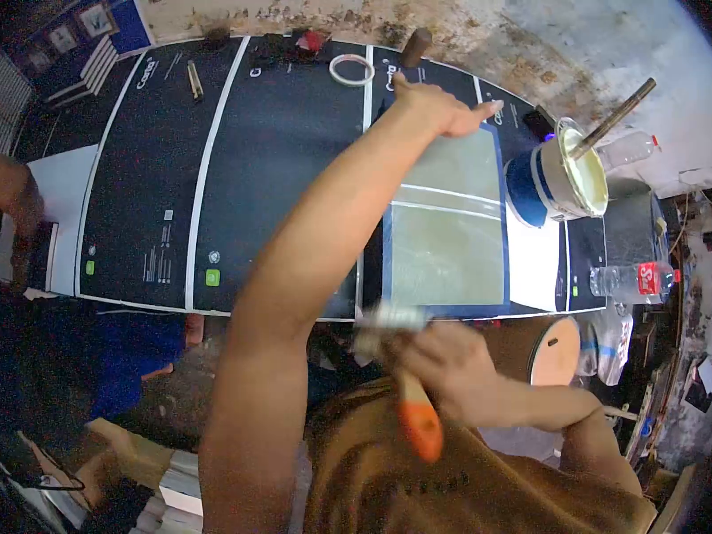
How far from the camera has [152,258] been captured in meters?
0.375

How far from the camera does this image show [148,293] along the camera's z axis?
0.369 meters

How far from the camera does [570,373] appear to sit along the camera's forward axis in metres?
0.903

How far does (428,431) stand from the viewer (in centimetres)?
19.8

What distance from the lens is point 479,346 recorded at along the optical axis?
0.213m

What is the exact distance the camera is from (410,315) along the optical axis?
325 mm

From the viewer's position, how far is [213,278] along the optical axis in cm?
39.2
